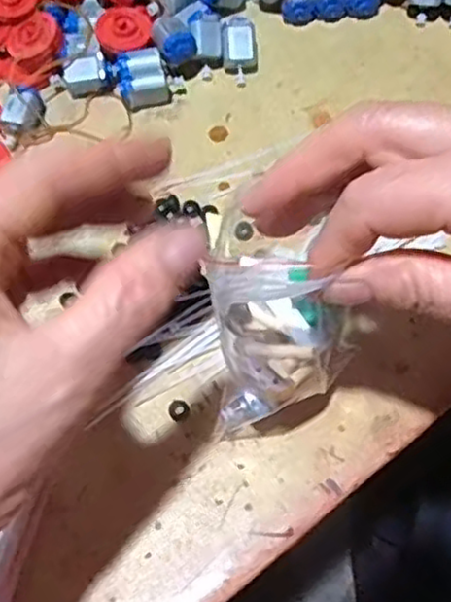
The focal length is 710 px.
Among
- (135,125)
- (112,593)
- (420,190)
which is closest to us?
(420,190)

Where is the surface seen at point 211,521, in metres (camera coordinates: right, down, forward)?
(-0.006, 0.099, 0.314)

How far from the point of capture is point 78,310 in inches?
7.49

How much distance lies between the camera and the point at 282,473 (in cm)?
32.2

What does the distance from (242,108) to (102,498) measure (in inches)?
9.17

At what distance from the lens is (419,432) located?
1.082 feet

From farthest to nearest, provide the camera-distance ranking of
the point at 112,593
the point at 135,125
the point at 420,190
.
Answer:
the point at 135,125 > the point at 112,593 > the point at 420,190

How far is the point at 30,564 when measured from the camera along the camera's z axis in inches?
12.04

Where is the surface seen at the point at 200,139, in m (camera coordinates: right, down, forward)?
(-0.014, -0.092, 0.404)

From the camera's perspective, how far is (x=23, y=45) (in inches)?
15.92

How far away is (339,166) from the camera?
0.230 meters

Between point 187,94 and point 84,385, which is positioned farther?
point 187,94

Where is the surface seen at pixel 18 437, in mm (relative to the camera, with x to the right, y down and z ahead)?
(-54, 35, 181)

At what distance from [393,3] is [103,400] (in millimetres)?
301

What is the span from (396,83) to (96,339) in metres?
0.298

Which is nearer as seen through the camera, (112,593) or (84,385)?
(84,385)

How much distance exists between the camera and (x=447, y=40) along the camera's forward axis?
434mm

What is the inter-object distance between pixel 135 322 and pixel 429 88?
29.3 cm

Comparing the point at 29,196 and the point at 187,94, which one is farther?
the point at 187,94

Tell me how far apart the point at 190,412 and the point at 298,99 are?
0.197 m

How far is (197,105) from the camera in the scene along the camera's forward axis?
0.415 meters

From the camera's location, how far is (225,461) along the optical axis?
12.83 inches

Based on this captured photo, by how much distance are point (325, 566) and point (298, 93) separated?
734 mm
